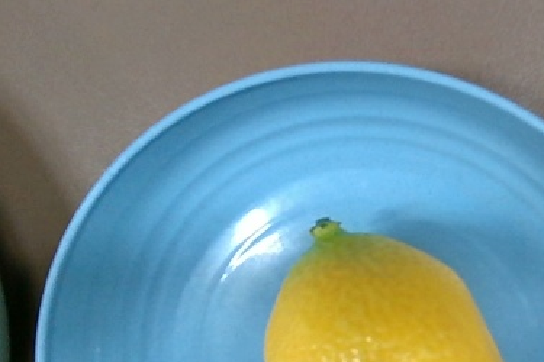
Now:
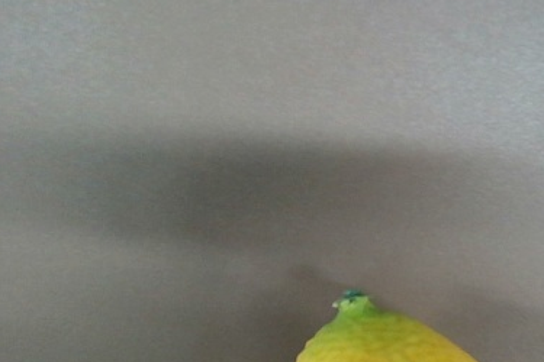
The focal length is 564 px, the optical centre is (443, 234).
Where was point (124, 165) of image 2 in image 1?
out of view
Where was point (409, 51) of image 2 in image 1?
out of view
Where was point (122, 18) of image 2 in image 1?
out of view
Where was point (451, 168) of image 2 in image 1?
out of view
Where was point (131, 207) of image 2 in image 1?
out of view
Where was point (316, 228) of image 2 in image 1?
out of view
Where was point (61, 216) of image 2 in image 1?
out of view
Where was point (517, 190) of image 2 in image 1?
out of view
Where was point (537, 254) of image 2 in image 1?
out of view
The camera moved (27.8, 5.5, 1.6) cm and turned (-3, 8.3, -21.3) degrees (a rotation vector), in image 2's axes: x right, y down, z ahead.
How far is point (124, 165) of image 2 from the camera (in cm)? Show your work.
In image 1: out of view, so can't triangulate
Depth ≈ 17.3 cm
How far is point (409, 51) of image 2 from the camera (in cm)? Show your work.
In image 1: out of view, so can't triangulate
Depth ≈ 16.8 cm
